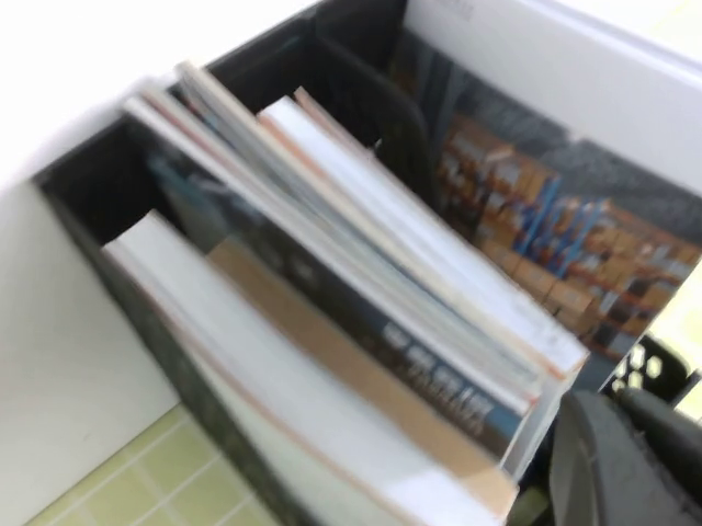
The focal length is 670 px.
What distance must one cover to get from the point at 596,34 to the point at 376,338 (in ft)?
0.598

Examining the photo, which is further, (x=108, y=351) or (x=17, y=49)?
(x=108, y=351)

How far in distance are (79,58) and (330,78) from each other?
136 mm

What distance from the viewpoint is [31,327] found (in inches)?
13.96

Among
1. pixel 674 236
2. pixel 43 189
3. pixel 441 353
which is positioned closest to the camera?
pixel 441 353

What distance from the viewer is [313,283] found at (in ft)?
0.869

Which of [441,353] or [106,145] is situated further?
[106,145]

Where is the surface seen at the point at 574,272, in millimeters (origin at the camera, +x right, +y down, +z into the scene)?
(135, 2, 407)

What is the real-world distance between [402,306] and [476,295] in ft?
0.101

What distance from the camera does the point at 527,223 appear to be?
0.409m

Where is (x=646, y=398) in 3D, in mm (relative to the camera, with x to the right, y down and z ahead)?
(48, 21, 109)

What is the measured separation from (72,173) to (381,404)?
16.5 cm

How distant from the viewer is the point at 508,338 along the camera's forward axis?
0.219 meters

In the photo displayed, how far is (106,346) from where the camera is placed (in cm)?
42.0

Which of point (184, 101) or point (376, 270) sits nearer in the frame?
point (376, 270)

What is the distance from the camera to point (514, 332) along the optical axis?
0.754 feet

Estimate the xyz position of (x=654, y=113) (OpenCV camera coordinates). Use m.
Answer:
(0.142, -0.074, 0.316)

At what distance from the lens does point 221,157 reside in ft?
0.867

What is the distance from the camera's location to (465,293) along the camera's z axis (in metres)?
0.239

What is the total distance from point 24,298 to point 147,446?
9.32 inches

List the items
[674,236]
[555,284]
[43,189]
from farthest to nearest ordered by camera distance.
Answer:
[555,284]
[674,236]
[43,189]

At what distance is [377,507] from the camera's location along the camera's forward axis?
227 millimetres

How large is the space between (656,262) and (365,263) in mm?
208
